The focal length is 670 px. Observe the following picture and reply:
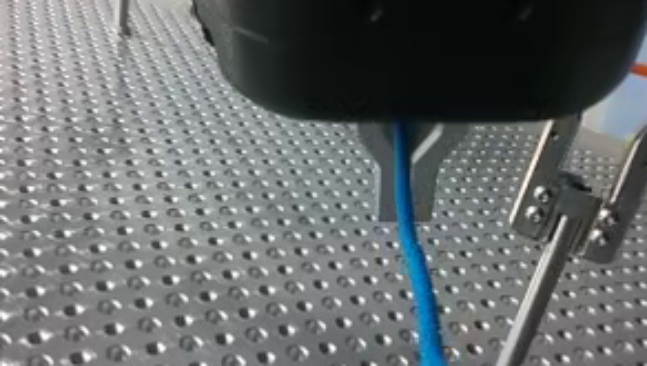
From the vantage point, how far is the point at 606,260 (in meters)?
0.199

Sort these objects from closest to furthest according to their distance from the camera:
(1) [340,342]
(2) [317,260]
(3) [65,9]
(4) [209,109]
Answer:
1. (1) [340,342]
2. (2) [317,260]
3. (4) [209,109]
4. (3) [65,9]

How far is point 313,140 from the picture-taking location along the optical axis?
0.487m

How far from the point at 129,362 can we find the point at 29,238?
0.325 ft

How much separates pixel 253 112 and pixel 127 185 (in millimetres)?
150

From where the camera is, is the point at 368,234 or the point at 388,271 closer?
the point at 388,271

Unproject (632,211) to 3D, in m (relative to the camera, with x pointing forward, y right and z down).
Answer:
(0.190, 0.089, 0.008)

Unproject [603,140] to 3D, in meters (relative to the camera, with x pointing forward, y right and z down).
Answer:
(0.617, 0.261, -0.039)

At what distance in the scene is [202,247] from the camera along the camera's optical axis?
0.346 m

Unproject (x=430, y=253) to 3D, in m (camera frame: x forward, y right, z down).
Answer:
(0.383, 0.061, 0.041)

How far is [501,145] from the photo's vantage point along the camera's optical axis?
0.554m

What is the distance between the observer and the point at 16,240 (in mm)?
322

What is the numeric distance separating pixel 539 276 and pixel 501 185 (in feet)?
0.930

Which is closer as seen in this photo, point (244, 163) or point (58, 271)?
point (58, 271)

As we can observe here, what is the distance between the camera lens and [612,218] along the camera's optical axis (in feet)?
0.637

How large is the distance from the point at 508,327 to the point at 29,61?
389mm

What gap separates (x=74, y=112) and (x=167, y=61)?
0.132 metres

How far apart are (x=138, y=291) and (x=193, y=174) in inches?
4.56

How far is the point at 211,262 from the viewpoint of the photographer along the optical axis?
33.6 centimetres

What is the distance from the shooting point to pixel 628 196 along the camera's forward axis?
19.0 cm

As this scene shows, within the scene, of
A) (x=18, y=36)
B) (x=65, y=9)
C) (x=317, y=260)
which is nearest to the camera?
(x=317, y=260)

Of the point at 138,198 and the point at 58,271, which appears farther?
the point at 138,198

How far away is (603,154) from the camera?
23.05 inches
